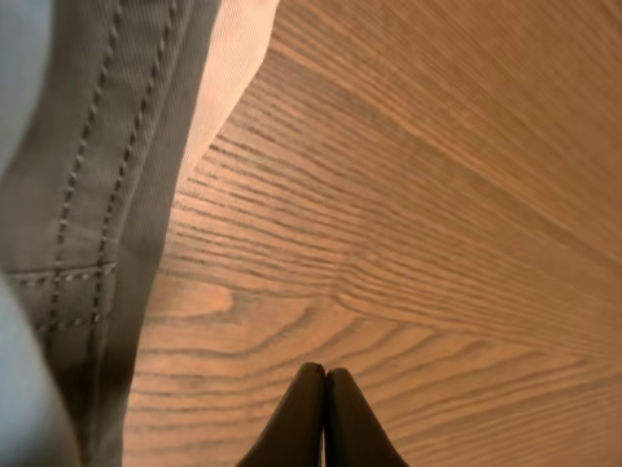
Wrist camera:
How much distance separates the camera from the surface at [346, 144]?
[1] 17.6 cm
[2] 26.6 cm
1
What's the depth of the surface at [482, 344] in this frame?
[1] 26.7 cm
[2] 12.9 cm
1
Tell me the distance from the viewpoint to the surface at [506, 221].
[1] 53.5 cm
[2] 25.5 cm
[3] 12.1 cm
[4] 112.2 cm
2
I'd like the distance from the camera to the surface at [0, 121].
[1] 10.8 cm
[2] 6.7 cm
1
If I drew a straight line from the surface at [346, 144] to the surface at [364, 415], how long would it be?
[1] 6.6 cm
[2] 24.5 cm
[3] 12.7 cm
3
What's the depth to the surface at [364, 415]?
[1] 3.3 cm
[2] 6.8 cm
2
